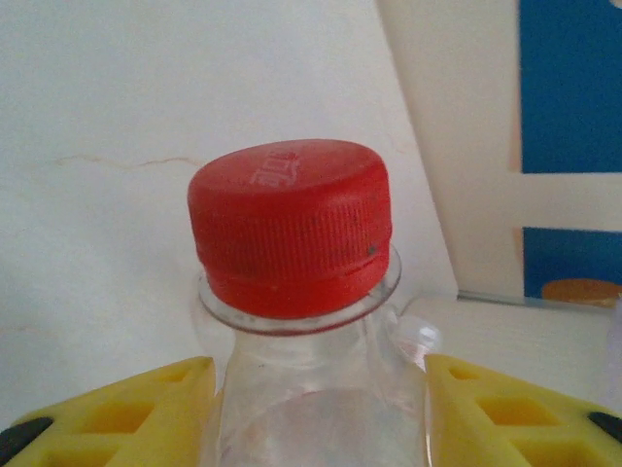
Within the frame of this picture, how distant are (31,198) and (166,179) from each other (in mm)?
61

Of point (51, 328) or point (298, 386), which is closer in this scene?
point (298, 386)

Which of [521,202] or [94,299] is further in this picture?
[521,202]

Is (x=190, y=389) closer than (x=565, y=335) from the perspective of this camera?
Yes

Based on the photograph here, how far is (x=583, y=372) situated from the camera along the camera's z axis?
374mm

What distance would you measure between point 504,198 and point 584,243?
0.153 metres

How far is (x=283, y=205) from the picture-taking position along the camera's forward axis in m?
0.058

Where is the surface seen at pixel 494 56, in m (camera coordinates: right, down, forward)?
(0.194, -0.187, 0.402)

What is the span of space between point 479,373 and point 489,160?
505 millimetres

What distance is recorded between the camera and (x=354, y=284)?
0.210ft

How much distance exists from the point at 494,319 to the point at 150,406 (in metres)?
0.476

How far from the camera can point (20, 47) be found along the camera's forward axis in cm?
13.7

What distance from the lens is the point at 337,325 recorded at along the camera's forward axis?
0.217 ft

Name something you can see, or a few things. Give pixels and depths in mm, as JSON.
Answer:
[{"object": "red-capped bottle", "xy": [293, 244], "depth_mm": 59}]

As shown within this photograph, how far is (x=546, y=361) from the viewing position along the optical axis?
39.8 centimetres

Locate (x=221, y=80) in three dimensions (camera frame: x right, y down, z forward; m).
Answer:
(-0.052, -0.088, 0.219)

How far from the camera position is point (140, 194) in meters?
0.180

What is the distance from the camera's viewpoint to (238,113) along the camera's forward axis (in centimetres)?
23.2
